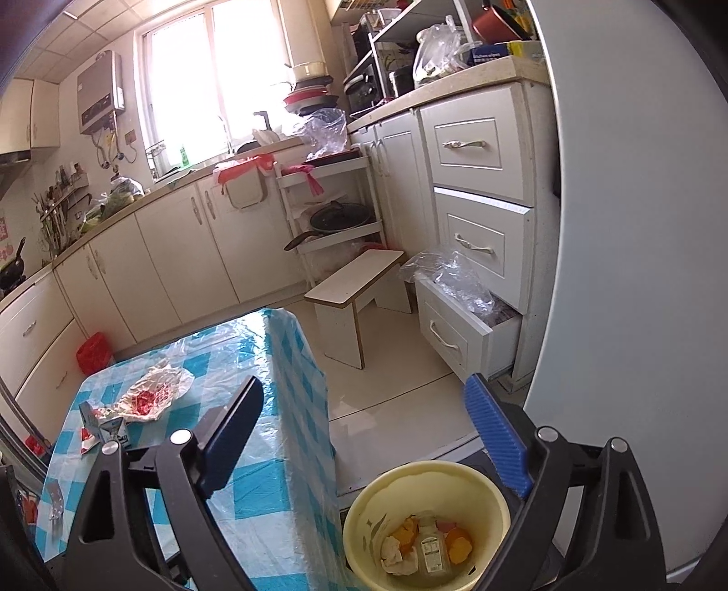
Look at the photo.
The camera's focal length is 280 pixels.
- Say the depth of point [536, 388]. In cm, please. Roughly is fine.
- 31 cm
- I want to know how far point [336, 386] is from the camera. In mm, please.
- 865 mm
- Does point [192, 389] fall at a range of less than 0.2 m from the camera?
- no
